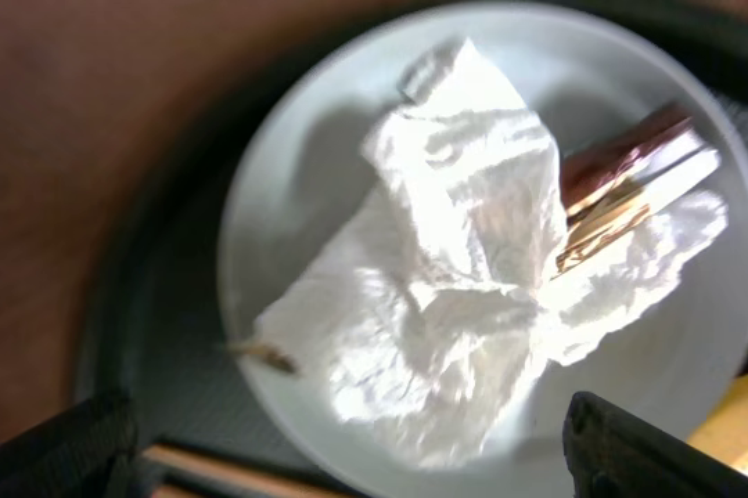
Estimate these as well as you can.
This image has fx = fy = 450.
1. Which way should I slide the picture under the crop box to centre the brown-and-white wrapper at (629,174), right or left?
left
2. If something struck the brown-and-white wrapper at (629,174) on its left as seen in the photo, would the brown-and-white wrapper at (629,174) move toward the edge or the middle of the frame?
the edge
